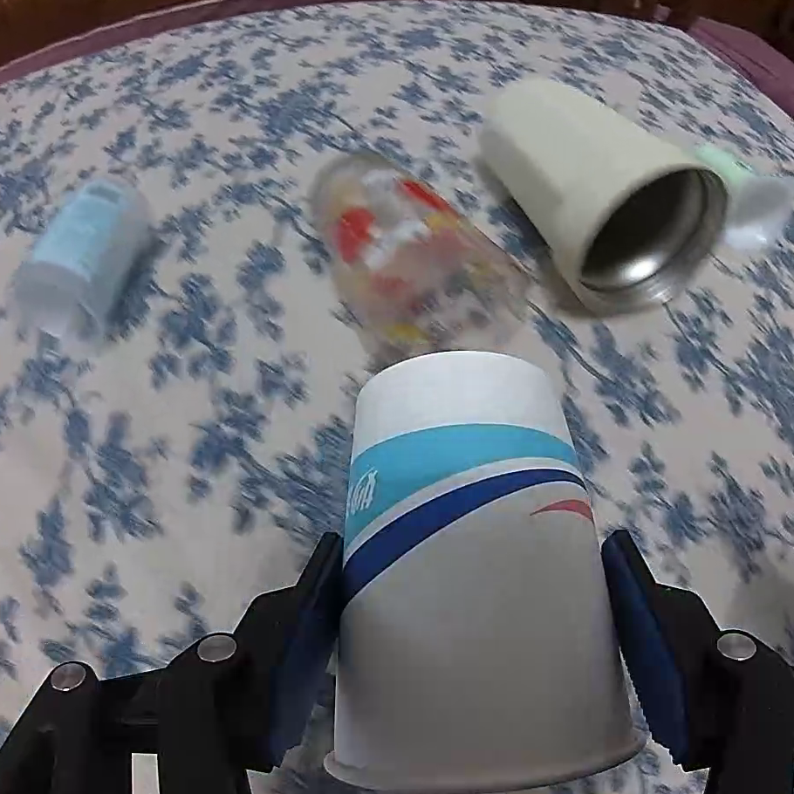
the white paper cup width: 5.1 centimeters
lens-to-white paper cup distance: 8.9 centimeters
